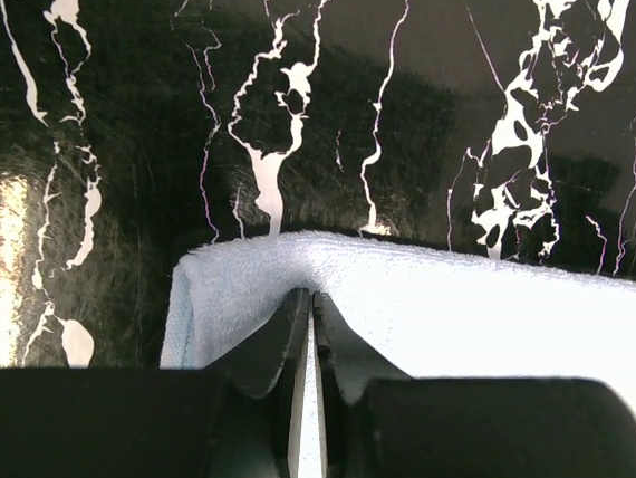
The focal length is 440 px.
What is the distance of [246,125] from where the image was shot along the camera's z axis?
0.439 ft

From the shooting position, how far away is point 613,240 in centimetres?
20.9

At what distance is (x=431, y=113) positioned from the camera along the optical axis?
156 mm

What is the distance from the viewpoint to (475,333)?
18.3 centimetres

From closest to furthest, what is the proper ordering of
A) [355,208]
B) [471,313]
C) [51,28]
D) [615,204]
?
[51,28]
[355,208]
[471,313]
[615,204]

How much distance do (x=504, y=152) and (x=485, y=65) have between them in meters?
0.034

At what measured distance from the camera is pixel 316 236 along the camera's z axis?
0.148 metres

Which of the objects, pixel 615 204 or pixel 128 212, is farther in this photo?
pixel 615 204

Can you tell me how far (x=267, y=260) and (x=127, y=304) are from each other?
4.5 centimetres

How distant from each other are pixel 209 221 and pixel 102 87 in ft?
0.155

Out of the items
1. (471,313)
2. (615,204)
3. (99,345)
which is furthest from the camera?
(615,204)

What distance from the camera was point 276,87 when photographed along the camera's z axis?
134mm

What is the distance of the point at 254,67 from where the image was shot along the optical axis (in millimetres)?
131

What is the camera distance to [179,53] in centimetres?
12.2

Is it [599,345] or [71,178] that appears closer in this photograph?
[71,178]

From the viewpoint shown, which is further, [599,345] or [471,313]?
[599,345]

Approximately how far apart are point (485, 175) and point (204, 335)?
121 mm

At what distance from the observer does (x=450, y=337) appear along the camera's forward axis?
7.05 inches

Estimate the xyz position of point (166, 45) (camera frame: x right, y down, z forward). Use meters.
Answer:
(-0.042, -0.054, 0.121)

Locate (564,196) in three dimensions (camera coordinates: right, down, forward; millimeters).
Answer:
(107, -19, 190)

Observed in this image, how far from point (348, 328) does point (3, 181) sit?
0.099m

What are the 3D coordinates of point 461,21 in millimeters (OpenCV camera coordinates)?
(50, -76, 153)

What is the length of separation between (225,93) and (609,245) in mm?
191
